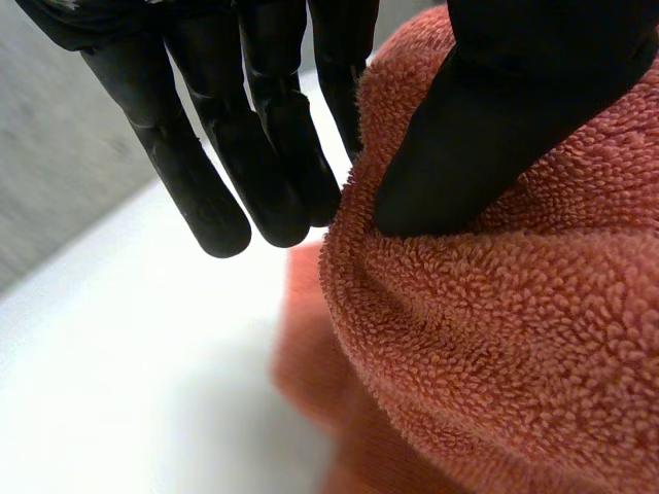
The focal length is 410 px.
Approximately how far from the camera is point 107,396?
1.000 ft

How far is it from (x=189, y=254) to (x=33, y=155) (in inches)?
11.87

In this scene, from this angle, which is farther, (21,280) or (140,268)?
(21,280)

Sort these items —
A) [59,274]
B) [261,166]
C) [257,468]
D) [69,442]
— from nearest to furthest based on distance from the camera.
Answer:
[261,166]
[257,468]
[69,442]
[59,274]

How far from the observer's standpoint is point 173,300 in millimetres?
364

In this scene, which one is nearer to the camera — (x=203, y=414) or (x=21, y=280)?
(x=203, y=414)

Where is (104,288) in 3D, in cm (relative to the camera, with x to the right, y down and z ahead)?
(-23.5, 4.0, 41.8)

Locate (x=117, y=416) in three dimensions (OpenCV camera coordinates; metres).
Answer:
(-0.155, 0.121, 0.292)

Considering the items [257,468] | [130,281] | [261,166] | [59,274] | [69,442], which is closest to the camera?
[261,166]

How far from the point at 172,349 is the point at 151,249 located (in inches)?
6.73

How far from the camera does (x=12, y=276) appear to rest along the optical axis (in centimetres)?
51.7

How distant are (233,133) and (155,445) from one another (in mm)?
237

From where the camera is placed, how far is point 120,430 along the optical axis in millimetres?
283

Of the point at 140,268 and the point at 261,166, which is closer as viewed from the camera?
the point at 261,166

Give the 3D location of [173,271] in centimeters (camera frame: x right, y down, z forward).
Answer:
(-15.6, 2.1, 40.0)

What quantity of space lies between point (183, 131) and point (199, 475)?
214mm

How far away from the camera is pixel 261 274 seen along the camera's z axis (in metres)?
0.359

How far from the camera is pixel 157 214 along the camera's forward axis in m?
0.536

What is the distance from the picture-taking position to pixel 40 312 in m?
0.430

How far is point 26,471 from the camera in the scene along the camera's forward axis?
0.930 feet

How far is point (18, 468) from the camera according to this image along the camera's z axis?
288mm

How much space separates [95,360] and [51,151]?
36.1 centimetres

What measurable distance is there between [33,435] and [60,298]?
0.580ft
